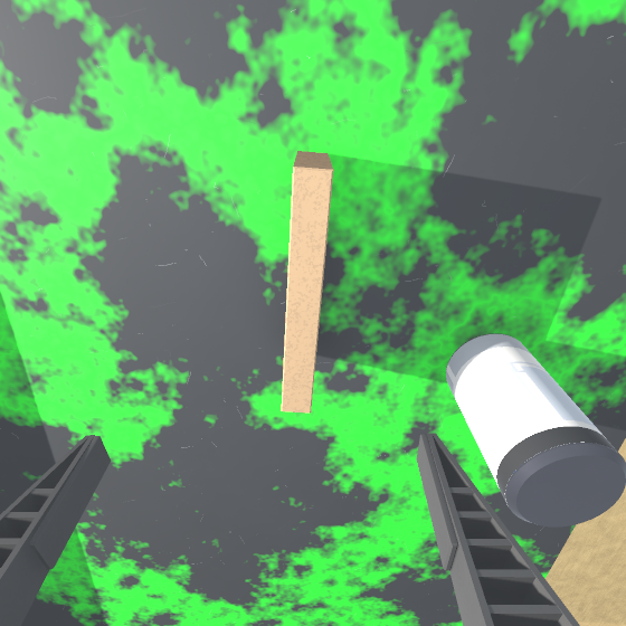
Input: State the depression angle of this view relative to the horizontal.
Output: Approx. 63 degrees
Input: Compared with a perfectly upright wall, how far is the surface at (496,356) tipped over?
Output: Approx. 0 degrees
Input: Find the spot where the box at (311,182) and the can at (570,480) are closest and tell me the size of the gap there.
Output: Approx. 111 mm
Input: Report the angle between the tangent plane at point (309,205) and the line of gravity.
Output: Approx. 90 degrees
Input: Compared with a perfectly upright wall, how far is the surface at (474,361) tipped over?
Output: Approx. 0 degrees
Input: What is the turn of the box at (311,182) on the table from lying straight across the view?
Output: Approx. 86 degrees
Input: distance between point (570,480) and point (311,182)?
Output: Approx. 208 mm
